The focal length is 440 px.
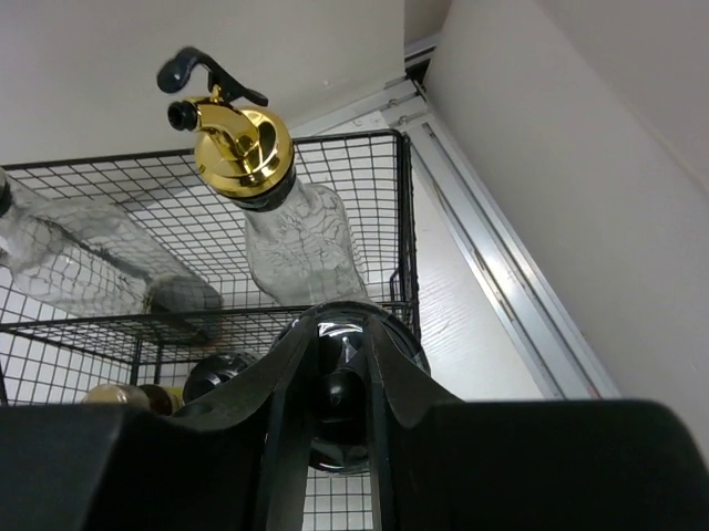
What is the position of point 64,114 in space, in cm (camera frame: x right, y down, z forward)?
(-27.3, -14.5, 40.5)

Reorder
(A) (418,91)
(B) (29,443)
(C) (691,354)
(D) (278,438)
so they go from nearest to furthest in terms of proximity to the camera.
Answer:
1. (B) (29,443)
2. (D) (278,438)
3. (C) (691,354)
4. (A) (418,91)

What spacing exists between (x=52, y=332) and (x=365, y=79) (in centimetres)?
43.4

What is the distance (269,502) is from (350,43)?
51.1cm

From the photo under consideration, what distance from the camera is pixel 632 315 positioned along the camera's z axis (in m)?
0.37

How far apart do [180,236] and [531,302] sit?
0.38m

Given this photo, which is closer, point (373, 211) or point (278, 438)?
point (278, 438)

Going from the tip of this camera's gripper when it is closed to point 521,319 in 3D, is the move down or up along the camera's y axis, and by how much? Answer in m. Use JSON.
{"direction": "down", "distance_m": 0.031}

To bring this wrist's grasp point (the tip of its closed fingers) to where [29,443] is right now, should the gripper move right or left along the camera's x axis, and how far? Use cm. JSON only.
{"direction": "left", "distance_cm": 1.9}

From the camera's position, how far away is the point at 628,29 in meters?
0.29

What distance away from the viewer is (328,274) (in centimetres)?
23.1

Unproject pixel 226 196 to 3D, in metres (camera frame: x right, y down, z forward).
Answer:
(-0.046, -0.026, 0.156)

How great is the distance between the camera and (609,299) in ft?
1.27

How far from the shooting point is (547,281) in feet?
1.49

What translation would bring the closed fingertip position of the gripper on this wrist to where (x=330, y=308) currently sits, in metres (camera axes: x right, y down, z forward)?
(-0.004, -0.005, 0.011)

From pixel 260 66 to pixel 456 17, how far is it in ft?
0.73

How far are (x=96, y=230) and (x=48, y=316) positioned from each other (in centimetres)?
31.3

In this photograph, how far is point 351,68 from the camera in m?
0.52

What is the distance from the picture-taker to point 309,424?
10.7 centimetres

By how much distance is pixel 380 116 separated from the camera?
21.72 inches

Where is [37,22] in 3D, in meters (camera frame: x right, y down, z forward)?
(-0.247, -0.190, 0.335)

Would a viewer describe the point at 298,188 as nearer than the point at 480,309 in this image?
Yes

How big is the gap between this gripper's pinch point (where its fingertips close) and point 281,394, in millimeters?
68

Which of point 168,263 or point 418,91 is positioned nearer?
point 168,263

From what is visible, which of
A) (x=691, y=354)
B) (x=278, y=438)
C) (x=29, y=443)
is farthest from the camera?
(x=691, y=354)

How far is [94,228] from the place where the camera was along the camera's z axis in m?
0.23

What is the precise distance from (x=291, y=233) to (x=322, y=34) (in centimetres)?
34.7
